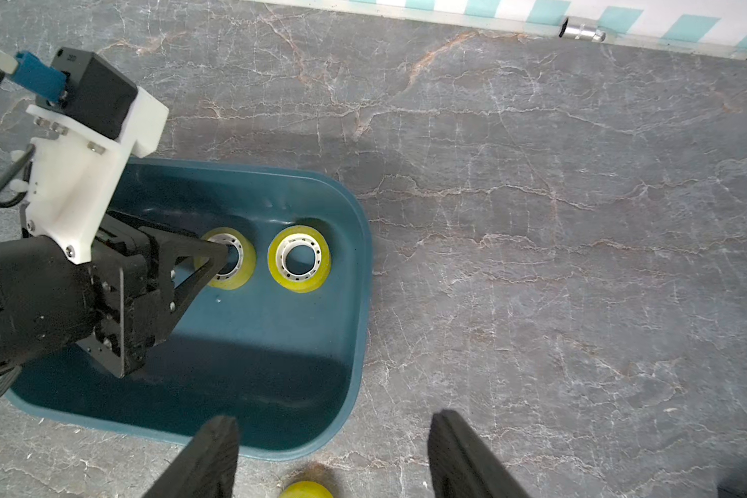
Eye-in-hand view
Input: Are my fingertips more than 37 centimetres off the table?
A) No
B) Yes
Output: A
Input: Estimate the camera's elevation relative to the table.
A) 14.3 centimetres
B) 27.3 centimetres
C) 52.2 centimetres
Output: B
